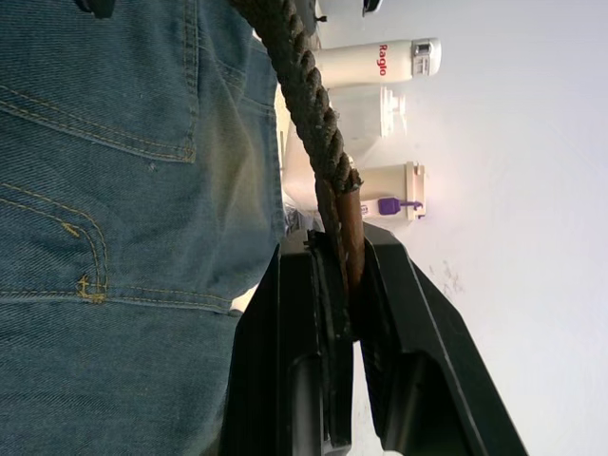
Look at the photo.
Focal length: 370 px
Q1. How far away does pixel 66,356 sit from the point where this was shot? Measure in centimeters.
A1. 17

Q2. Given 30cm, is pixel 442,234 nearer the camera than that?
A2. No

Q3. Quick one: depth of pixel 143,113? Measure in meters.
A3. 0.23

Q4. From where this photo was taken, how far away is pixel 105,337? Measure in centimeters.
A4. 19

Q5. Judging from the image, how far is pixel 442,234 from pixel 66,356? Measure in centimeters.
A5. 56

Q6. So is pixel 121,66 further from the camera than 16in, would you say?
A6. No

